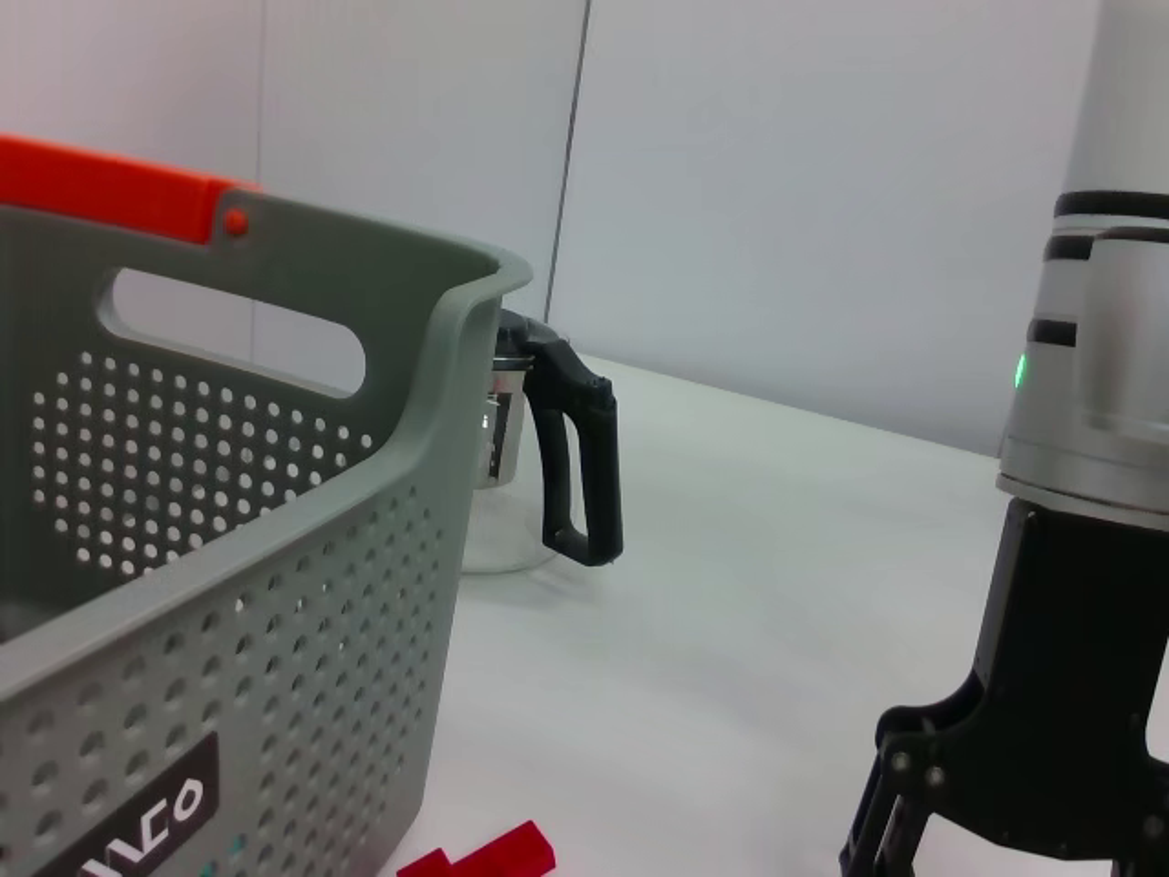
- the black handle z-depth: 0.515 meters
- the black handle major axis length: 0.109 meters
